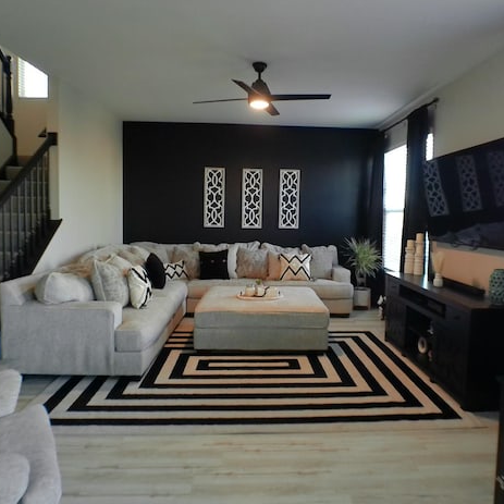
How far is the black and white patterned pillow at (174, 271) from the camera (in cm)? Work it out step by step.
Opposite edges: (165, 273), (186, 268)
Actual size: about 30.3 cm
Size in pixels = sqrt((186 - 165)^2 + (273 - 268)^2) = 22 px
Focal length: about 380 px
Depth = focal length * actual size / size in pixels = 380 * 30.3 / 22 = 523.4 cm
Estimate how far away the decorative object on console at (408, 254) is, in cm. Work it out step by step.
Opposite edges: (410, 239), (408, 274)
Actual size: about 39.7 cm
Size in pixels = sqrt((410 - 408)^2 + (274 - 239)^2) = 35 px
Depth = focal length * actual size / size in pixels = 380 * 39.7 / 35 = 431.0 cm
